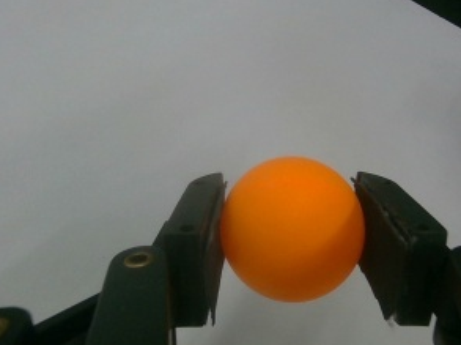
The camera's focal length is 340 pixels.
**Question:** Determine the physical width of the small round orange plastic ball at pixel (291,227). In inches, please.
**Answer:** 1.3 in.

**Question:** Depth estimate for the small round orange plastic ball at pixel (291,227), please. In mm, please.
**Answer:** 68 mm.

